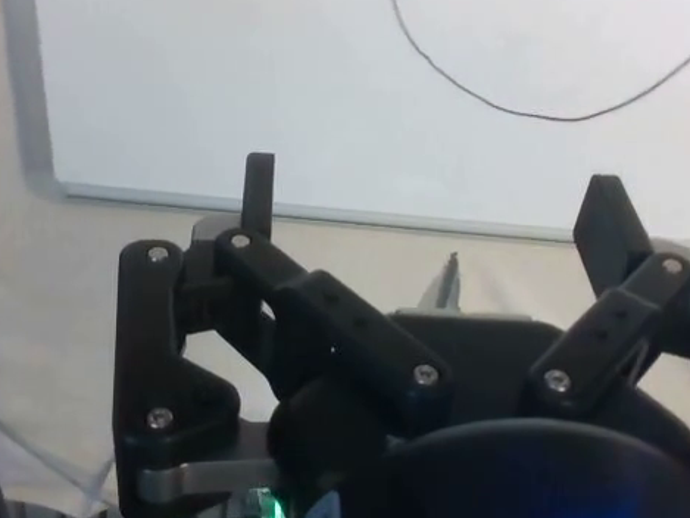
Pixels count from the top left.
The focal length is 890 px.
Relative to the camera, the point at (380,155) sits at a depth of 0.621 meters.
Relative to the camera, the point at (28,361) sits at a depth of 0.747 meters.
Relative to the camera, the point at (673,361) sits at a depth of 0.758 meters.
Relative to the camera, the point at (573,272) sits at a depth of 0.694 meters.
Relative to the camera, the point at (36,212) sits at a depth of 0.652 meters.
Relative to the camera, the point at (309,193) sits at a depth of 0.639 meters.
